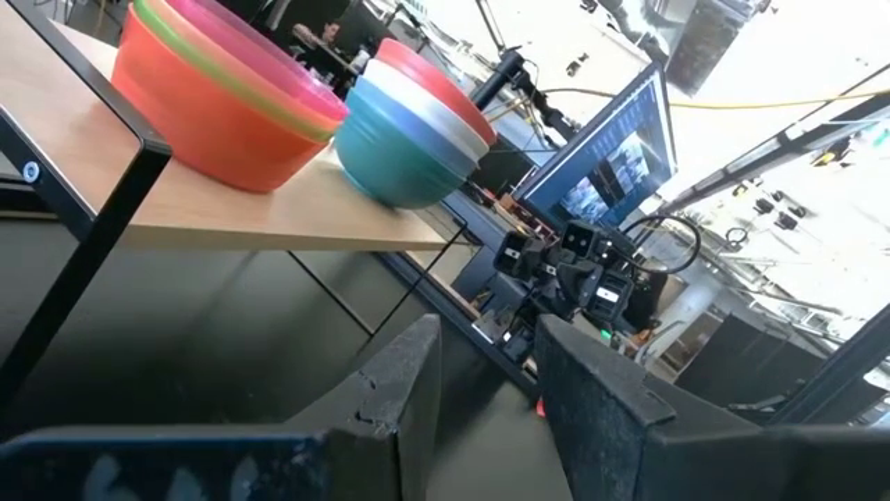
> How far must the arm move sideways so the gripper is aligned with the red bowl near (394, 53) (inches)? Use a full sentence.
Lining my fingers up with the red bowl near (394, 53) takes a sideways move of 2.4 inches to the left.
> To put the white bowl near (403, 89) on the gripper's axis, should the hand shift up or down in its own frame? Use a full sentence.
In the tool frame, pointing straight at the white bowl near (403, 89) requires the gripper to move up.
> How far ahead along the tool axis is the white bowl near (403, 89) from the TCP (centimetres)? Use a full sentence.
Only counting the approach direction, the white bowl near (403, 89) is forward of the fingertip plane by 32.0 centimetres.
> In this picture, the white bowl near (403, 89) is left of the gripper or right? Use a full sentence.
The white bowl near (403, 89) is positioned to the gripper's left.
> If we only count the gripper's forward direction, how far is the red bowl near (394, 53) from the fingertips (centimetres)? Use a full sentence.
Counting only the direction the gripper points, the red bowl near (394, 53) is ahead of the jaw tips by 34.4 centimetres.
